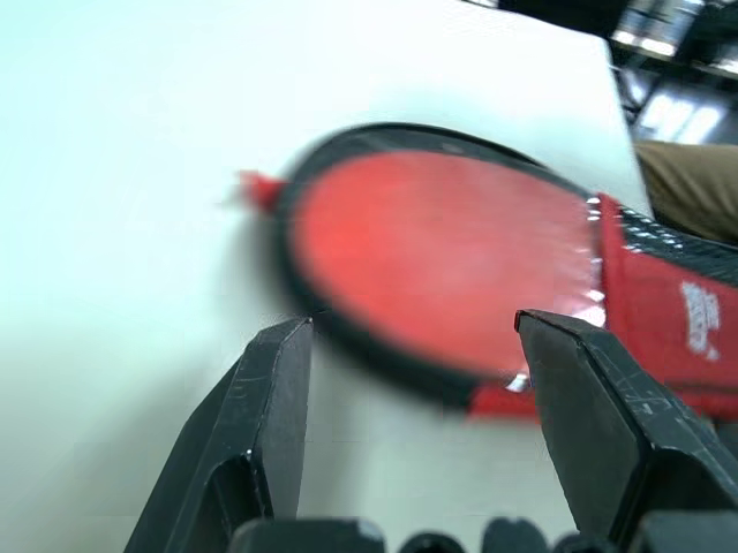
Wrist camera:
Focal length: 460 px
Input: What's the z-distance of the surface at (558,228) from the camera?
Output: It's about 215 mm away.
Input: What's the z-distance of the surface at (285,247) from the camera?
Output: It's about 177 mm away.
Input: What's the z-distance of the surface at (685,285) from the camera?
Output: It's about 188 mm away.
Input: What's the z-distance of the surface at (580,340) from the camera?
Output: It's about 79 mm away.
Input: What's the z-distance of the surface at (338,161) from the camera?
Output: It's about 219 mm away.
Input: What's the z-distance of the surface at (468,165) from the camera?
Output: It's about 244 mm away.
